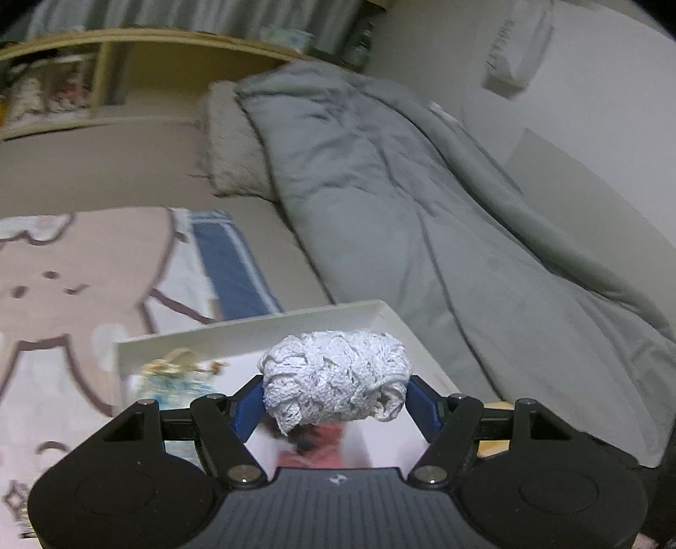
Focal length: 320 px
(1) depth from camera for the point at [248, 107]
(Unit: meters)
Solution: The point at [248, 107] sits about 0.572m away.
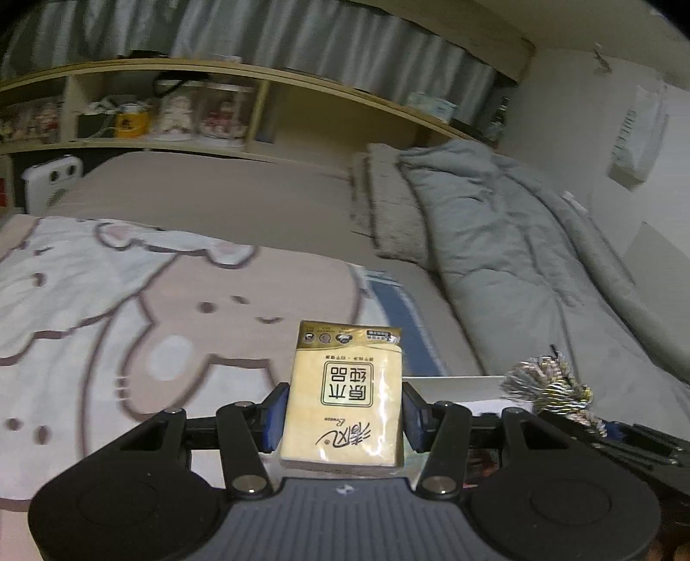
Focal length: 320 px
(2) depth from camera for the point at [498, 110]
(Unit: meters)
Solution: The point at [498, 110] sits about 1.051m away.
